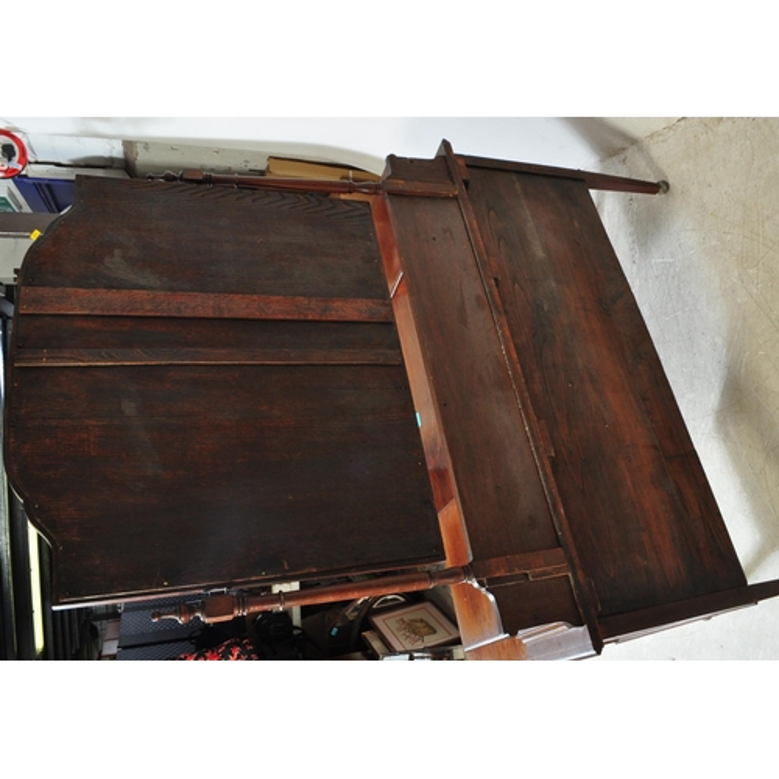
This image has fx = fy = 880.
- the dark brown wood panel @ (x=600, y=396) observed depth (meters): 1.73
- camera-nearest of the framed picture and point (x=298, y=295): point (x=298, y=295)
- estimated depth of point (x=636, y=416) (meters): 1.73
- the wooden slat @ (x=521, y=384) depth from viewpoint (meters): 1.62
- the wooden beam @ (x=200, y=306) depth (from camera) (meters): 1.53
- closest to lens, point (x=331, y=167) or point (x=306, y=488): point (x=306, y=488)
